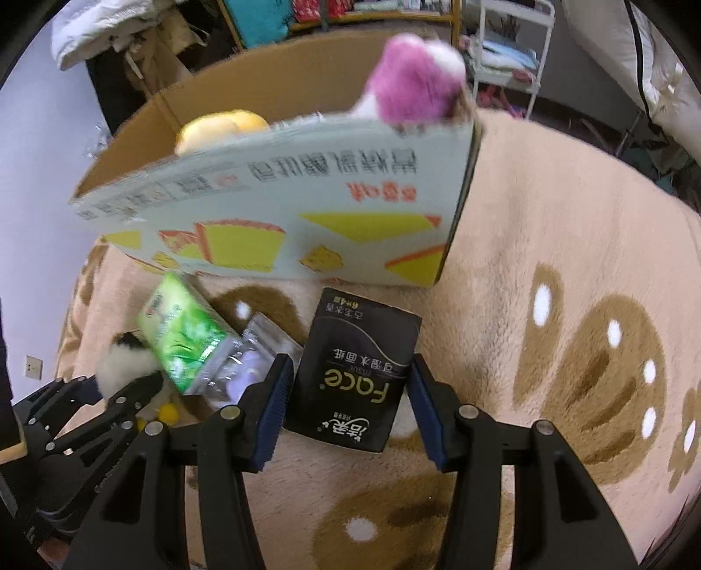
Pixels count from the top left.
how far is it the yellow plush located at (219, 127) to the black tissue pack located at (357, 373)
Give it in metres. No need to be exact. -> 0.16
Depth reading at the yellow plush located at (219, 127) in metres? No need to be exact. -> 0.13
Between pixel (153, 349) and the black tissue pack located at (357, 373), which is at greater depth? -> pixel (153, 349)
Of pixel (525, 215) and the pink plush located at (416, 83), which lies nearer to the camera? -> pink plush located at (416, 83)
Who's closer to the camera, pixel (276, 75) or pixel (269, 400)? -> pixel (269, 400)
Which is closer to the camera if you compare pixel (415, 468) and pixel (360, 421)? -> pixel (360, 421)
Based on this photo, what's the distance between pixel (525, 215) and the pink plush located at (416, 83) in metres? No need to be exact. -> 0.15
